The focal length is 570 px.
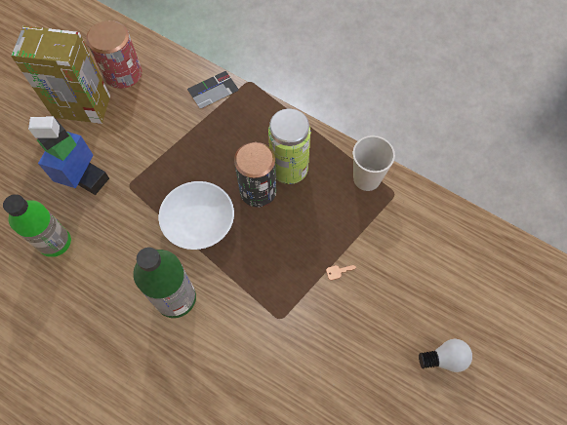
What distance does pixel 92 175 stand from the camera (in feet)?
3.33

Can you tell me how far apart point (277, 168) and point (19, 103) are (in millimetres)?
520

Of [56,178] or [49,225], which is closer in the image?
[49,225]

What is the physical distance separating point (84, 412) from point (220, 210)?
15.20 inches

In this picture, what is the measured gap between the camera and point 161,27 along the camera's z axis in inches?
82.01

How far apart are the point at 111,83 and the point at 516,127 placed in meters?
1.39

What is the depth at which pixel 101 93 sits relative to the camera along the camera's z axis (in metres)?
1.07

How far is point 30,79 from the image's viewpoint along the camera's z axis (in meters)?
0.99

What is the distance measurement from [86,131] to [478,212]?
0.74 m

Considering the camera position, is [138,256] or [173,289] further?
[173,289]

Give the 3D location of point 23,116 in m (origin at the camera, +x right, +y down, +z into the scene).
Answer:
(-0.484, -0.179, 1.099)

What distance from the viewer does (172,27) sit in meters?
2.08

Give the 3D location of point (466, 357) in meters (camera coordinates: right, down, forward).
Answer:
(0.286, 0.226, 0.858)

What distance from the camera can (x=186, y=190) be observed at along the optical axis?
3.305 ft

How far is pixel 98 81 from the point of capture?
3.448 feet

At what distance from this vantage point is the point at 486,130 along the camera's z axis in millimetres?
1903

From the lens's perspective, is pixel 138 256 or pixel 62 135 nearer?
pixel 138 256

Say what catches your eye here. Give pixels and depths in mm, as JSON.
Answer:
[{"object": "bowl", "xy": [196, 214], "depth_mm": 1008}, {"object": "bottle", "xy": [37, 225], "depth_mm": 886}, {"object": "block", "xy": [44, 127], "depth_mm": 879}, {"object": "key", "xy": [338, 271], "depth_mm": 964}]
